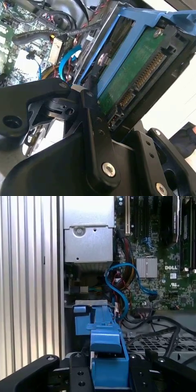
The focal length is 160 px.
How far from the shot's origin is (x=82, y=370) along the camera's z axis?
95 millimetres

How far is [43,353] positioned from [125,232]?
322mm

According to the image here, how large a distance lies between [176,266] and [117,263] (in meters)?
0.127

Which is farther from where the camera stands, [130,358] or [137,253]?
[137,253]

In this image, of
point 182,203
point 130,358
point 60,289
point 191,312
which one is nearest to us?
point 130,358

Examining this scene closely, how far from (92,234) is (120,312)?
0.154 metres

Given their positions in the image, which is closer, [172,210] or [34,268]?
[172,210]

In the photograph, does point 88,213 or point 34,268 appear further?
point 34,268

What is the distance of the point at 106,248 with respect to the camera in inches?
8.20

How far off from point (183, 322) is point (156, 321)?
60 mm

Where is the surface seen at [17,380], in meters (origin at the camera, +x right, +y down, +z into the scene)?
(-0.042, 0.046, 0.082)

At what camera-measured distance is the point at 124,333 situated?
14.56 inches

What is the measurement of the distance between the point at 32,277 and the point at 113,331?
0.301 m

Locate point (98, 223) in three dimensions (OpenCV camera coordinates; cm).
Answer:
(0.1, -8.9, 20.5)

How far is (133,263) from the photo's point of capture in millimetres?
291

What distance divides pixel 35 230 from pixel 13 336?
25.3cm

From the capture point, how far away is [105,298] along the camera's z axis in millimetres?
314

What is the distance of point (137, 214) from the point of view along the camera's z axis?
1.135 ft

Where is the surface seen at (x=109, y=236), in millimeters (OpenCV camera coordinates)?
(15, -73, 208)

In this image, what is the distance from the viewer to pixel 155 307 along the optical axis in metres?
0.357

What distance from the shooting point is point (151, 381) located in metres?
0.087

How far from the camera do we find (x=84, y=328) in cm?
21.8

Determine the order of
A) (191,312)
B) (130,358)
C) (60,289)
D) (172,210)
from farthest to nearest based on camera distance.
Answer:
(191,312) → (172,210) → (60,289) → (130,358)
